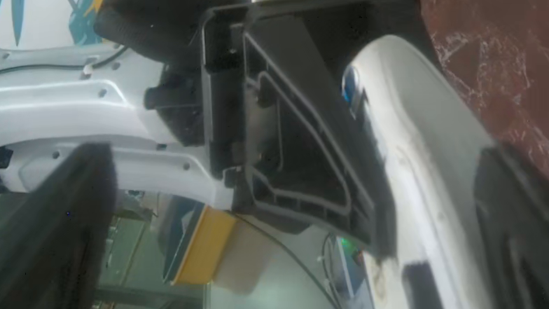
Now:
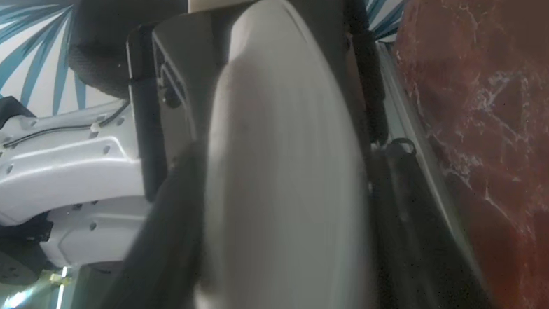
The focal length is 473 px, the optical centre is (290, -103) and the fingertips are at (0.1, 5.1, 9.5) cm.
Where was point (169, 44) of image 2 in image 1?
[270, 49]
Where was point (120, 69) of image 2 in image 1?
[157, 33]
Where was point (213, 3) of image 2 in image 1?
out of view
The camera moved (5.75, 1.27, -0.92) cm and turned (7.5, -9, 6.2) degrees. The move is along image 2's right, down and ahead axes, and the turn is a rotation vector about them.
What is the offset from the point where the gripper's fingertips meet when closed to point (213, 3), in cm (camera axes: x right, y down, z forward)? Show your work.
In image 1: out of view, so can't triangulate
Estimated depth ≈ 20.5 cm
Right of the camera ≈ -3.3 cm
Down from the camera ≈ 4.3 cm
From the fingertips = (right, down, depth) - fingertips = (-3.3, 4.3, 20.5) - (0.1, 5.1, 9.5) = (-3.4, -0.8, 11.0) cm
Between the fingers? no
